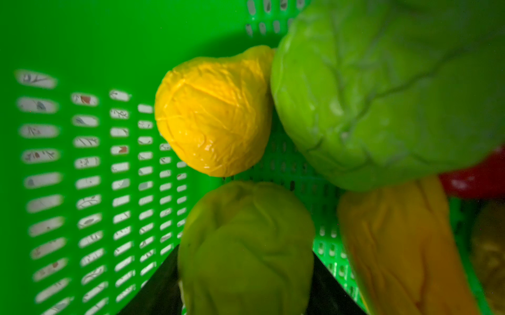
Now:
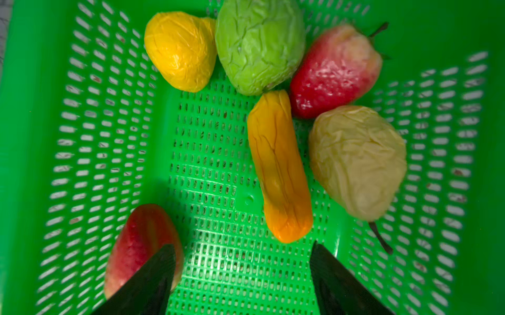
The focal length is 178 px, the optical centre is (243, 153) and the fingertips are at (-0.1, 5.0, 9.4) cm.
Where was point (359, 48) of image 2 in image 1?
out of view
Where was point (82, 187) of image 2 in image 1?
out of view
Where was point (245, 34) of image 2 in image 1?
[368, 112]
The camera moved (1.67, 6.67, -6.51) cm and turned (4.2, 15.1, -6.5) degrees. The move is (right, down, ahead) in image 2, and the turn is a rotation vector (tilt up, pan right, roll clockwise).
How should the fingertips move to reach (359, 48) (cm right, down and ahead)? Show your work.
In image 1: out of view, so can't triangulate
Estimated depth ≈ 12.6 cm
Right of the camera ≈ 8.3 cm
Down from the camera ≈ -7.0 cm
From the fingertips = (right, down, depth) - fingertips = (8.3, -7.0, 12.6) - (-0.1, 5.0, 9.4) = (8.4, -12.0, 3.2) cm
Between the fingers? no
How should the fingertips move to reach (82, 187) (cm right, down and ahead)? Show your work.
In image 1: out of view, so can't triangulate
Estimated depth ≈ 11.6 cm
Right of the camera = (x - centre x) * depth / focal length = (82 - 243) * 11.6 / 178 = -10.5 cm
Down from the camera = (y - centre y) * depth / focal length = (187 - 153) * 11.6 / 178 = 2.2 cm
From the fingertips = (right, down, depth) - fingertips = (-10.5, 2.2, 11.6) - (-0.1, 5.0, 9.4) = (-10.4, -2.8, 2.2) cm
Between the fingers? no
